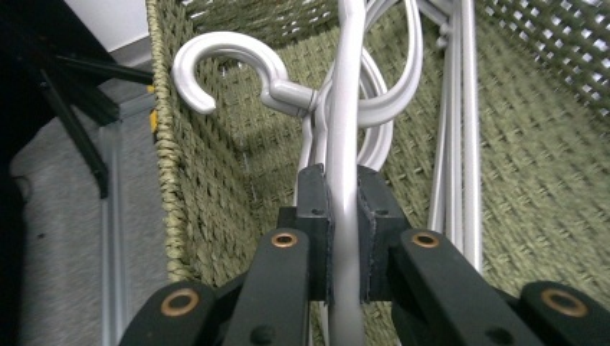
(1) Where in the image do you see any basket wall, and how far from the camera (in cm)? Format: JSON
Solution: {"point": [216, 201], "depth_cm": 16}
(2) Please report the distance between the lens and the spot at (271, 179). (in cm) Format: JSON
Solution: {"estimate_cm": 24}
(3) Give the depth of the spot at (492, 162) relative to the camera. (in cm) Format: JSON
Solution: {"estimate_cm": 22}
